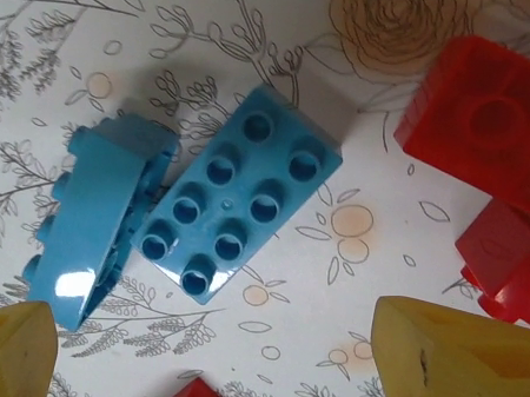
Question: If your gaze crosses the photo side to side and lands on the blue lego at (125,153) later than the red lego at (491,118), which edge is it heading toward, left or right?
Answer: left

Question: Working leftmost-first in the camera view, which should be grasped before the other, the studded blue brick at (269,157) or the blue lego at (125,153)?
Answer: the blue lego

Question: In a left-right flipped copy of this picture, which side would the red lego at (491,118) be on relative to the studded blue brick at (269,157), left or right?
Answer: left

